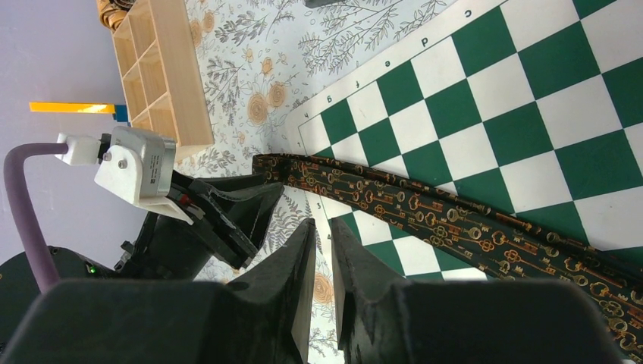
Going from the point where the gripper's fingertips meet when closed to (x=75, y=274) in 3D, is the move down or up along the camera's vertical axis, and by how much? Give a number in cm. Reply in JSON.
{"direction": "down", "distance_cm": 3.3}

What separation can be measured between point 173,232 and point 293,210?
0.551 ft

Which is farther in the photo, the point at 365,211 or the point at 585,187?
the point at 365,211

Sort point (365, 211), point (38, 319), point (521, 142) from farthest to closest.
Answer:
point (365, 211) → point (521, 142) → point (38, 319)

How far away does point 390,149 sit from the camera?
1.009 ft

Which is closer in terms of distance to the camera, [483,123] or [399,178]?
[483,123]

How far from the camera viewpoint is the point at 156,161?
8.35 inches

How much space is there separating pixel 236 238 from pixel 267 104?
0.19 metres

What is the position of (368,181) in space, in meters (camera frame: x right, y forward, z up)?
(0.041, 0.313, 0.004)

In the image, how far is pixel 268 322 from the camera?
4.8cm

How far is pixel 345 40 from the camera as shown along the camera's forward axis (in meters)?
0.32

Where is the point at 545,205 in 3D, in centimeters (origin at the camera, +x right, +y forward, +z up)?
(15.9, 23.3, -1.4)

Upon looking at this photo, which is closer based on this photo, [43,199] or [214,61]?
[214,61]

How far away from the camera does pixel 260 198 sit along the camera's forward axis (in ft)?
1.07

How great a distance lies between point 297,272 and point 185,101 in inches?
17.81

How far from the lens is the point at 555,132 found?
0.732ft

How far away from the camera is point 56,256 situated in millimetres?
187

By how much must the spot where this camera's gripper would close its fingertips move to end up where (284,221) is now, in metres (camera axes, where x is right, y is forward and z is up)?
(-0.050, 0.271, -0.028)

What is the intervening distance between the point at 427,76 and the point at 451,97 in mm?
28

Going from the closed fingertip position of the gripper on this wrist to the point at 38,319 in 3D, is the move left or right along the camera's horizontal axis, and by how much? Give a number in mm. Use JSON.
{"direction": "left", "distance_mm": 27}

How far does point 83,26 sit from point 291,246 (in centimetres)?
80.4

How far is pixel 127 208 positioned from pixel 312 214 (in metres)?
0.55

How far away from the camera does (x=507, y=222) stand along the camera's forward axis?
0.25 metres

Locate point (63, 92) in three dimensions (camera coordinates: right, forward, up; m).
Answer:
(-0.512, 0.635, 0.182)

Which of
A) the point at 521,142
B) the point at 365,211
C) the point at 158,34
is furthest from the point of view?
the point at 158,34

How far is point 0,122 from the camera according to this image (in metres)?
0.57

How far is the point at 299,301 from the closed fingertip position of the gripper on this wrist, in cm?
6.7
